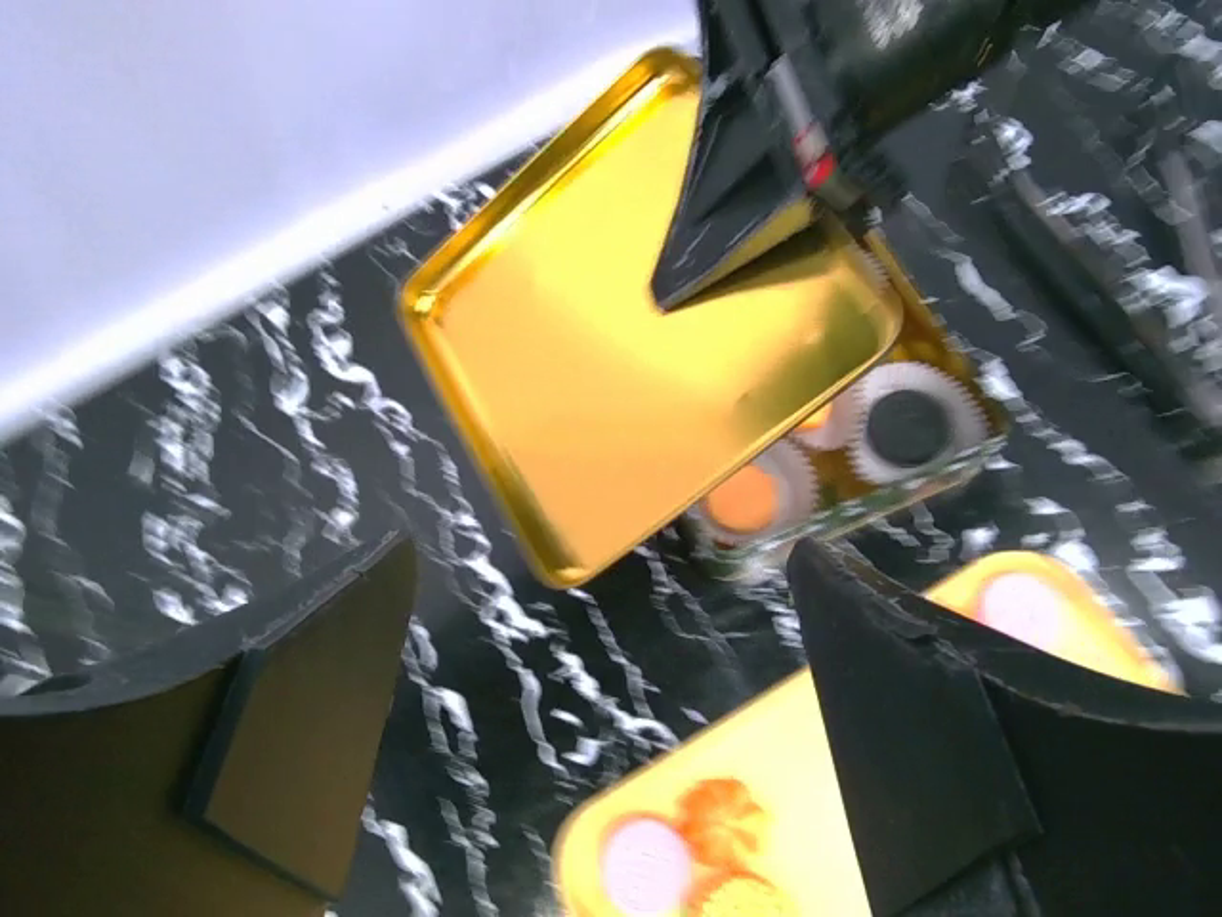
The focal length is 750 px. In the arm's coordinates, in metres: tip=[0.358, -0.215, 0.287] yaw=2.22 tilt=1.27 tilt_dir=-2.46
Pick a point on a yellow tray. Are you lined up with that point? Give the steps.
Yellow tray: pixel (600, 409)
Going straight down, the gripper lands at: (660, 703)
Offset right in the picture ≈ -0.018 m
Offset up in the picture ≈ 0.107 m
Picture right, in the arm's axes = (cos(yaw), sin(yaw)) = (cos(2.22), sin(2.22)) = (-0.605, 0.797)
Picture up, in the arm's axes = (-sin(yaw), cos(yaw)) = (-0.797, -0.605)
Move = offset right × picture right + offset up × picture up = -0.018 × (-0.605, 0.797) + 0.107 × (-0.797, -0.605) = (-0.074, -0.079) m
Goal = tip + move = (0.358, -0.215) + (-0.074, -0.079) = (0.284, -0.294) m
Length of the move = √((-0.074)² + (-0.079)²) = 0.108 m
Lined up (within 0.02 m)? 0.108 ≥ 0.02, so no
